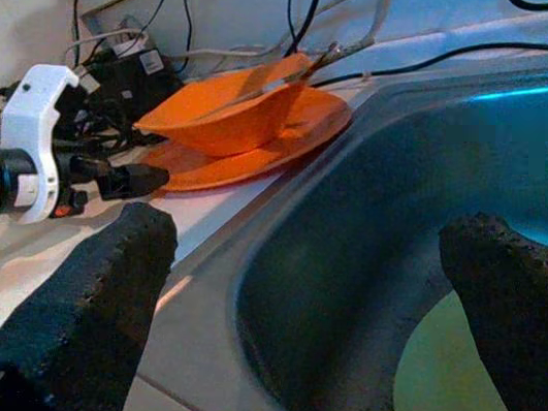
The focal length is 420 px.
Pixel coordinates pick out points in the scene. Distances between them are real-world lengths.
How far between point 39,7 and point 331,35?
23.01 inches

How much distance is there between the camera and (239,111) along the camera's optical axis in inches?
14.28

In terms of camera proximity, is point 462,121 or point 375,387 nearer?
point 375,387

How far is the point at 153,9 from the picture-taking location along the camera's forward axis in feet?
2.288

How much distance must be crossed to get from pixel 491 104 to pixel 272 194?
0.220m

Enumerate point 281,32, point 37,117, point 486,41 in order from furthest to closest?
point 281,32, point 486,41, point 37,117

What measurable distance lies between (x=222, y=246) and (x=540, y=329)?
224 mm

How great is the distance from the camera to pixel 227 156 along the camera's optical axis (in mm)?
416

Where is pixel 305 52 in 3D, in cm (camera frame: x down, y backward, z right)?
(-21.2, -56.1, 4.4)

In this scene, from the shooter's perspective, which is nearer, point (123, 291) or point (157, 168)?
point (123, 291)

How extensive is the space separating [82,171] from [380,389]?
287mm

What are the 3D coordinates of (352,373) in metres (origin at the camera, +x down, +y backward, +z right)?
(0.134, -0.336, 0.063)

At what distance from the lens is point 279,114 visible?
39.7cm

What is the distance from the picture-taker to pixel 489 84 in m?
0.378

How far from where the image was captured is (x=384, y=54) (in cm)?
49.6

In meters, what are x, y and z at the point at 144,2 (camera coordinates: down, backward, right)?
(-0.352, -0.701, -0.224)

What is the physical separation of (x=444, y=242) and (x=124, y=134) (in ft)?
1.784

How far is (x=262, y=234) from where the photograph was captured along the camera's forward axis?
0.284 m

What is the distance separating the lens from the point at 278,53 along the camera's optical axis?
0.576 meters

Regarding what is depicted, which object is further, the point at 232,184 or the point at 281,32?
the point at 281,32

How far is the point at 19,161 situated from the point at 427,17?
0.425 metres

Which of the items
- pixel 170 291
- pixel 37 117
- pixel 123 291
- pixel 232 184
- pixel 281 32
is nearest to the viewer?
pixel 123 291

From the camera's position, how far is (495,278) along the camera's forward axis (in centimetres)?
8.2
